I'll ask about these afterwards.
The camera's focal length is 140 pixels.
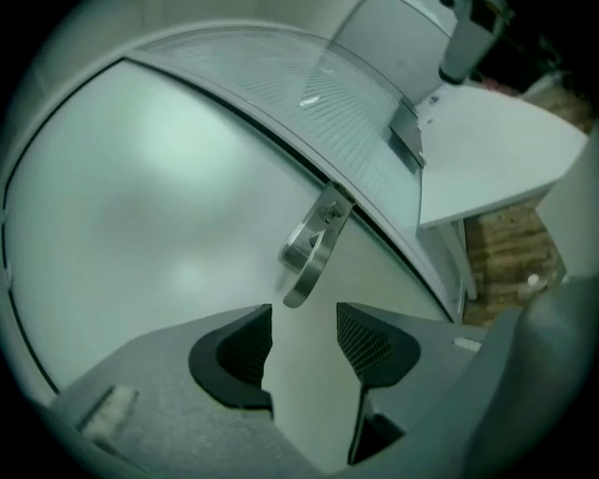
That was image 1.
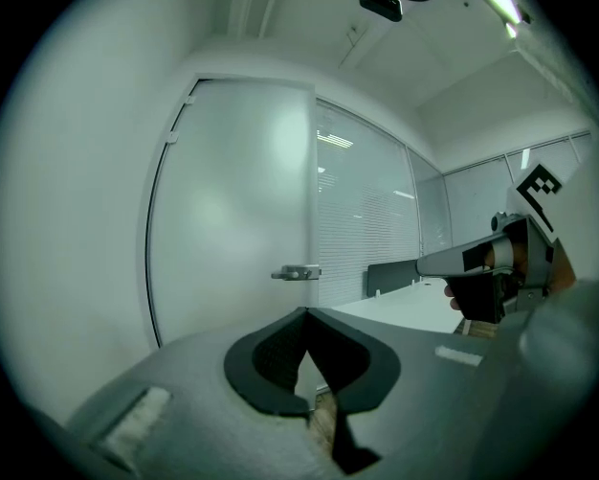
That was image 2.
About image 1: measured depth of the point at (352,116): 40.8 centimeters
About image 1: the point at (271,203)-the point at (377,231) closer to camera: the point at (271,203)
